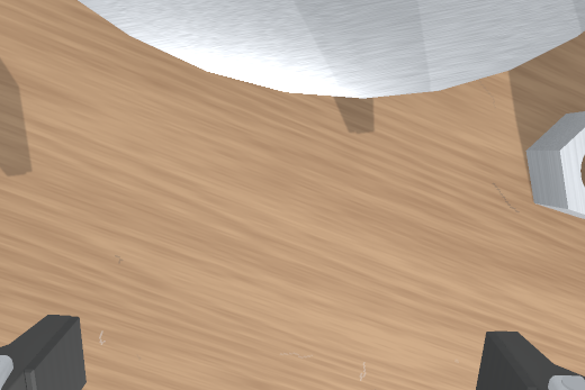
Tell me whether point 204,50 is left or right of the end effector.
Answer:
left
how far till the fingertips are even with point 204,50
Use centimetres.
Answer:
3.5 cm ahead.
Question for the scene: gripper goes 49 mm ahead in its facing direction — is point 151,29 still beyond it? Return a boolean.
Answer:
false
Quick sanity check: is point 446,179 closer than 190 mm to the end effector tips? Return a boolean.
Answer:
true
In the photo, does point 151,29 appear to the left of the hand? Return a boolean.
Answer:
true
